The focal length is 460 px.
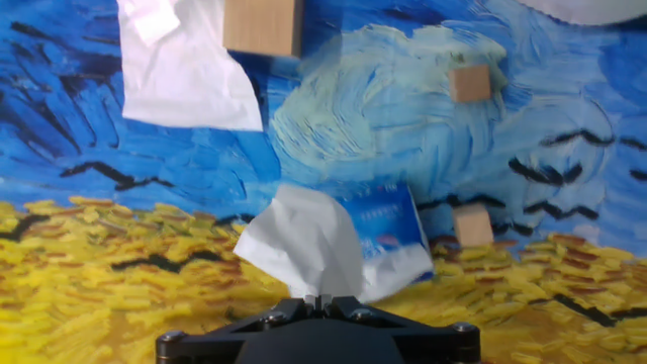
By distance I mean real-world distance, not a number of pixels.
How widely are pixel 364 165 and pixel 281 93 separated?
0.355ft

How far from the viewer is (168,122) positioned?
46.0 centimetres

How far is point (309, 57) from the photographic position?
1.435ft

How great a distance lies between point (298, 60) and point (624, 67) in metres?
0.302

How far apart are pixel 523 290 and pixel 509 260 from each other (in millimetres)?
36

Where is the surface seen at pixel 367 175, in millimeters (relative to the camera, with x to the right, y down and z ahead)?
(41, -2, 459)

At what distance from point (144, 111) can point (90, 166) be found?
84 mm

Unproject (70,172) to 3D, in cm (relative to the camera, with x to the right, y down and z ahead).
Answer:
(-26.7, -0.6, 47.7)

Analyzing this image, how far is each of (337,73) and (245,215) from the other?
0.173m

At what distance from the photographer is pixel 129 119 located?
46.1 centimetres

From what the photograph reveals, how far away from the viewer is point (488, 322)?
0.481 meters

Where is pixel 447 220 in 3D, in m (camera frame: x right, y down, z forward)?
(0.122, 0.044, 0.463)

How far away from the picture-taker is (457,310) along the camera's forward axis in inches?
18.84

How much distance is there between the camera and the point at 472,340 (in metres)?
0.115

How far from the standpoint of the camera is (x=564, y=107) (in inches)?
17.08

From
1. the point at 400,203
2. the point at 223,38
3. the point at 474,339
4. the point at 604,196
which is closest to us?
the point at 474,339

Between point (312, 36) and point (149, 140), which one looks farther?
point (149, 140)

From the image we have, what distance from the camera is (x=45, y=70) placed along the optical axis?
457 millimetres

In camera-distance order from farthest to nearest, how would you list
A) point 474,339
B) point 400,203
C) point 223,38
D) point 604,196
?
point 604,196, point 400,203, point 223,38, point 474,339

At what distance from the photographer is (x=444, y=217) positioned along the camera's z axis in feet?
1.516

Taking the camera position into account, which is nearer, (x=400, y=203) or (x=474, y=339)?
(x=474, y=339)

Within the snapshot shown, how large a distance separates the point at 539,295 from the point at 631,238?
105mm

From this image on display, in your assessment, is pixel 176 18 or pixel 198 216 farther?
pixel 198 216
